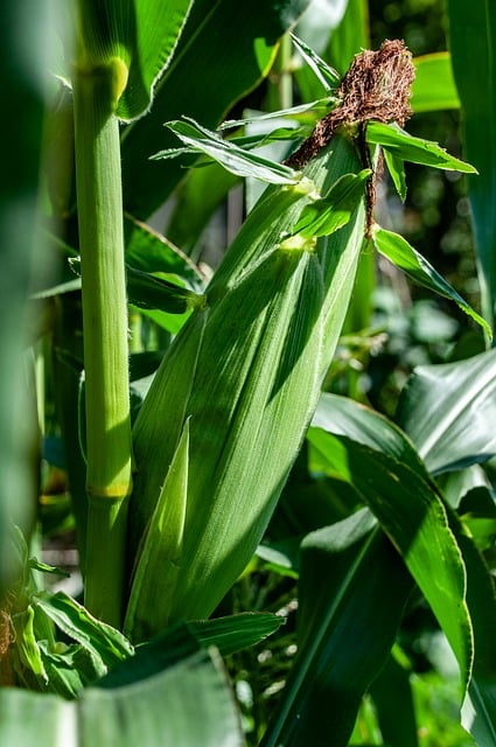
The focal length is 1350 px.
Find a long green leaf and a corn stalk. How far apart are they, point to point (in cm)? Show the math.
Long green leaf: at (409, 529), depth ≈ 78.0 cm
Corn stalk: at (100, 320), depth ≈ 57.8 cm
Offset in the image plane ≈ 19.2 cm
Depth offset = 78.0 - 57.8 = 20.2 cm
Straight-line distance = √(offset in the image plane² + depth offset²) = √(19.2² + 20.2²) = 27.9 cm
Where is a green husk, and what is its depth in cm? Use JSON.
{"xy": [244, 389], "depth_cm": 60.3}
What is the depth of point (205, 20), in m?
0.860
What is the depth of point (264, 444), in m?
0.610
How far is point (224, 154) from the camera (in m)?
0.585
